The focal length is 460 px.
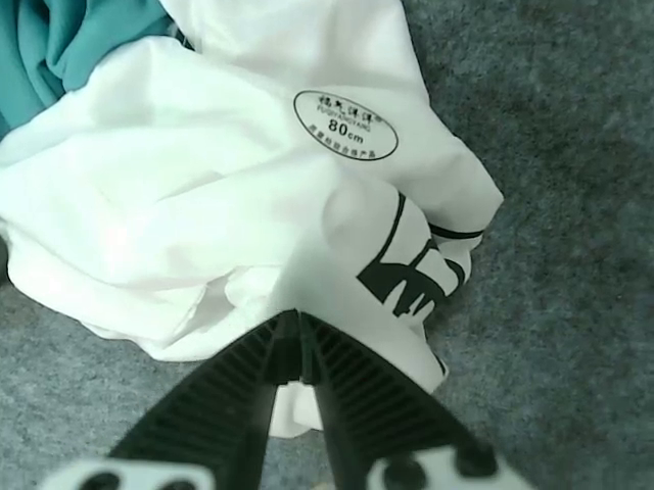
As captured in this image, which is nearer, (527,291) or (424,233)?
(424,233)

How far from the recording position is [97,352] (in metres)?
0.213

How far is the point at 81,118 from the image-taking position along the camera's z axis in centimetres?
14.4

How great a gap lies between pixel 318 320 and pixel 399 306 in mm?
36

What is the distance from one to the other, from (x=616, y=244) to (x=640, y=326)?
43 mm

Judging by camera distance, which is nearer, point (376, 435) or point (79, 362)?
point (376, 435)

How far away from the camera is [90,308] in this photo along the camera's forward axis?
0.165 meters

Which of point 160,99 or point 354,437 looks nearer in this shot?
point 354,437

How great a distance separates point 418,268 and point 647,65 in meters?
0.129

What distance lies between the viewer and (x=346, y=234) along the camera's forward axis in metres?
0.122

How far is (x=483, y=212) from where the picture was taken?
159 mm

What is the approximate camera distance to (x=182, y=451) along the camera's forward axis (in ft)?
0.267

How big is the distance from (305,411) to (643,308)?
0.162 metres

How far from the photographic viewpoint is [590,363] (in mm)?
219

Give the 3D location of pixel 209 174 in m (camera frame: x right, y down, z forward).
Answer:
(-0.033, -0.021, 0.132)

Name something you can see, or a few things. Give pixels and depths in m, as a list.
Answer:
- teal shirt [62, 40]: 0.134 m
- white shirt [204, 204]: 0.130 m

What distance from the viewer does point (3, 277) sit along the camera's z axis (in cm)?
18.2

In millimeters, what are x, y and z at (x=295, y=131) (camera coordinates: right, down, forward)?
(-8, -31, 125)
